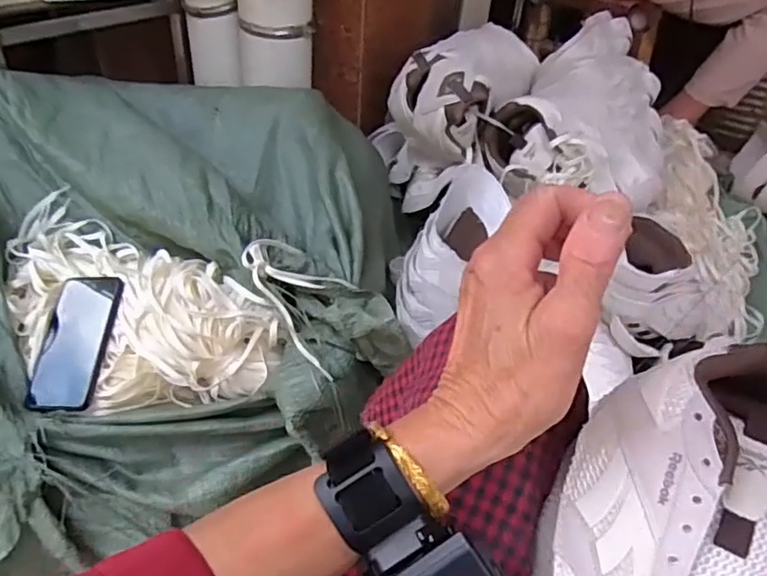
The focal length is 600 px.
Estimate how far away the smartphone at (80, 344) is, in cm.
68.8
